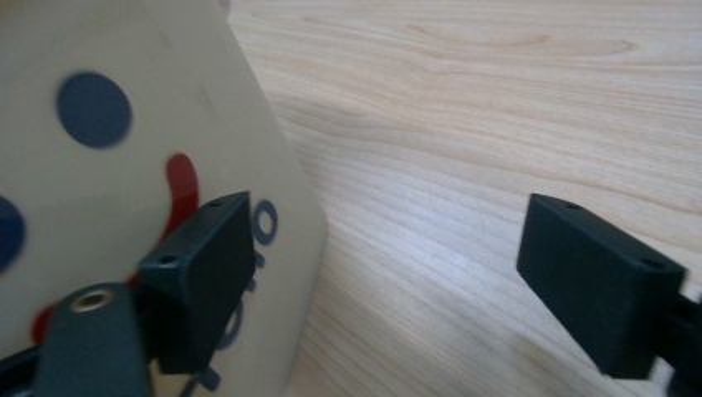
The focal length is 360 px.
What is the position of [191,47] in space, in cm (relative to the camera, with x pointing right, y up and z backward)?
(-3.7, 3.5, -8.3)

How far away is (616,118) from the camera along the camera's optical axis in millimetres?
159

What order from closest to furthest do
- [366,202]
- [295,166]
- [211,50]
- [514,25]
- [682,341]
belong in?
1. [682,341]
2. [211,50]
3. [295,166]
4. [366,202]
5. [514,25]

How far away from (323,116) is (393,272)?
4.81 inches

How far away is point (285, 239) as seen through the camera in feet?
0.43

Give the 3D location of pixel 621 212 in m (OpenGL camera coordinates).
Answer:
(0.101, -0.005, -0.133)

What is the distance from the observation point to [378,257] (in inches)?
6.07

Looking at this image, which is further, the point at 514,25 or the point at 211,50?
the point at 514,25

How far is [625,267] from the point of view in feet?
0.21

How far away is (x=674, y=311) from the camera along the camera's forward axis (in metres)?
0.06

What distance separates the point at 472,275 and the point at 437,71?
137 mm

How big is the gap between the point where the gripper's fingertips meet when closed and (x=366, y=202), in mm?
63

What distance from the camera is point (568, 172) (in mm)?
150

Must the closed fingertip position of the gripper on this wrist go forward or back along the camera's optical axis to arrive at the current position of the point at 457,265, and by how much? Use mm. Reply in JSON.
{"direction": "forward", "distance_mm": 28}

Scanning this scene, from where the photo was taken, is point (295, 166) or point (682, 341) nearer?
point (682, 341)

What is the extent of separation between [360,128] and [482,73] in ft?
0.25

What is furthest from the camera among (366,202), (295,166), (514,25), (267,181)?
(514,25)

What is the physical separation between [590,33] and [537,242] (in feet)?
0.57

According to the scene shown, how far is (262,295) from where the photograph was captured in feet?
0.37

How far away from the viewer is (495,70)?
0.20m

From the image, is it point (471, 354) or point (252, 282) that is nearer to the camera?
point (252, 282)

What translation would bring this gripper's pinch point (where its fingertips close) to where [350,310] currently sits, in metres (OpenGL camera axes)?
(-0.009, -0.036, -0.031)

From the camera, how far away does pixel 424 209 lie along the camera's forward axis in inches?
6.36

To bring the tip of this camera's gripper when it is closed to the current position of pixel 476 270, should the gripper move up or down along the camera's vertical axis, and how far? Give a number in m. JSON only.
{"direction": "down", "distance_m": 0.019}

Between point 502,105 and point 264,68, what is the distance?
0.20m

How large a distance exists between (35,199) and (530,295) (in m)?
0.14

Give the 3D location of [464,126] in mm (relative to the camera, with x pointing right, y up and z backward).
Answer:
(59, 38, -185)
